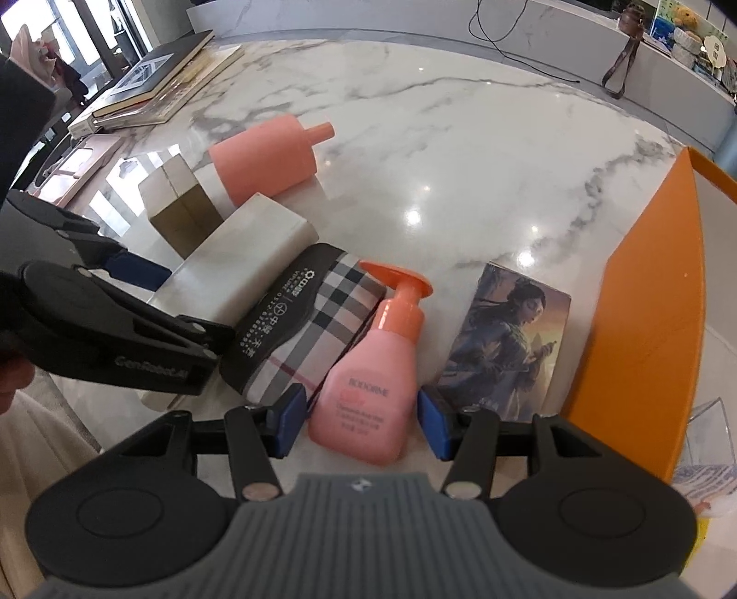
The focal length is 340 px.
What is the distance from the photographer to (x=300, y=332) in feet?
0.61

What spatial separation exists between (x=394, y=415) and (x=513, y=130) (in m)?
0.29

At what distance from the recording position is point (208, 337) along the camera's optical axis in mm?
155

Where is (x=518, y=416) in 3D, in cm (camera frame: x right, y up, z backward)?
(7.5, -5.1, -15.1)

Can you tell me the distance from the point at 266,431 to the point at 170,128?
43.3 centimetres

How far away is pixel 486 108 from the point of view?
0.29 metres

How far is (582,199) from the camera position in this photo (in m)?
0.23

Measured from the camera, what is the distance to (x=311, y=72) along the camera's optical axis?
359 millimetres

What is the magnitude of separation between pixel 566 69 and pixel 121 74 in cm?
282.1

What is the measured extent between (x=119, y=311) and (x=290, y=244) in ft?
0.40

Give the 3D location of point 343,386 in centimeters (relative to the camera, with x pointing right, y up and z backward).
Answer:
(-0.8, -3.0, -13.7)

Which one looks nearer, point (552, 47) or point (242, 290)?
point (242, 290)

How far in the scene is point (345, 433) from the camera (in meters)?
0.13

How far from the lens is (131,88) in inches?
13.38

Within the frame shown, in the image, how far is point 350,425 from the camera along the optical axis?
130 millimetres

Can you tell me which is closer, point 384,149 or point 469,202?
point 469,202

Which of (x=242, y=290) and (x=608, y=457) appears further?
(x=242, y=290)
